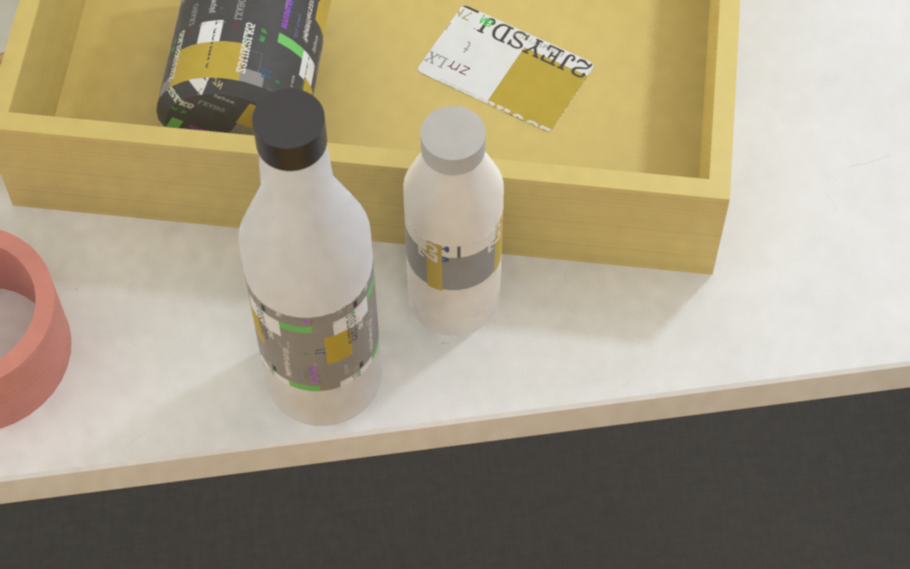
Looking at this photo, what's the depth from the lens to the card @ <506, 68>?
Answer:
1072 mm.
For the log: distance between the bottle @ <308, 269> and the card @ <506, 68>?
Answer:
277 mm.
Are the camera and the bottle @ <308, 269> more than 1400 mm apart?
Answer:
No.
